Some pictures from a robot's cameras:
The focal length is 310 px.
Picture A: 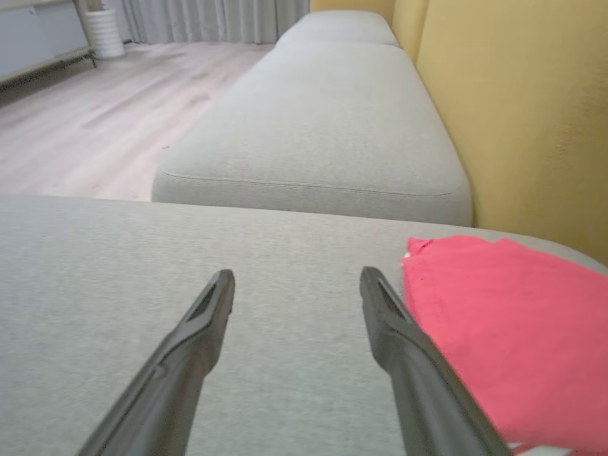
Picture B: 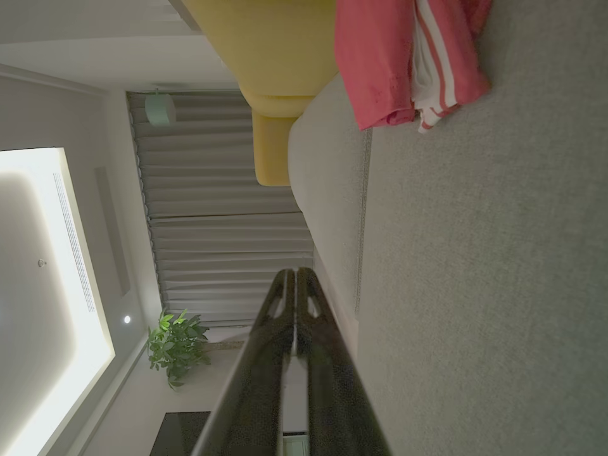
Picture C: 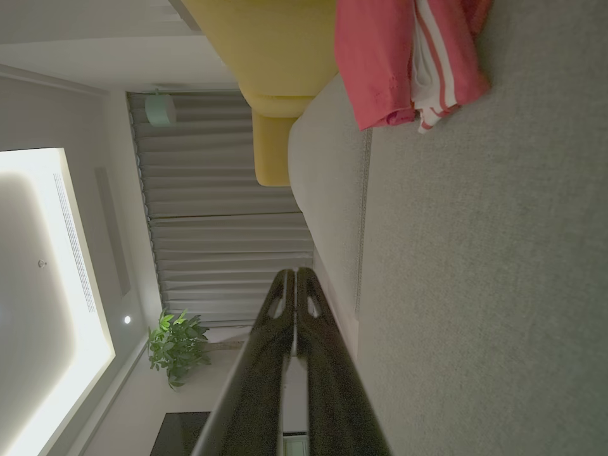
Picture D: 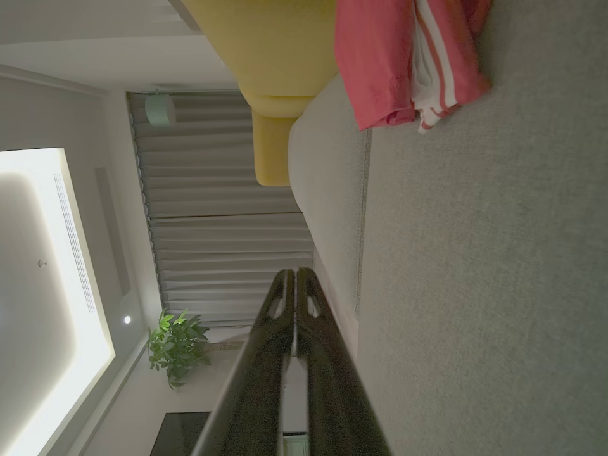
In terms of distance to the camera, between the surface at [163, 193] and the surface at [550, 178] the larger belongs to the surface at [163, 193].
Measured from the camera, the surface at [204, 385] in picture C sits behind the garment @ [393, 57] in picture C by 279.0 cm.
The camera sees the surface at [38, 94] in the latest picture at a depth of 233.0 cm.
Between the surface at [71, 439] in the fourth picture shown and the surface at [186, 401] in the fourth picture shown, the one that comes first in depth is the surface at [71, 439] in the fourth picture shown.
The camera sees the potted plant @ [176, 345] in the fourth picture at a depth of 306.8 cm.
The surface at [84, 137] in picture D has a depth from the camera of 284.7 cm.
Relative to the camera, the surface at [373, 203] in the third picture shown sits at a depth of 39.2 cm.
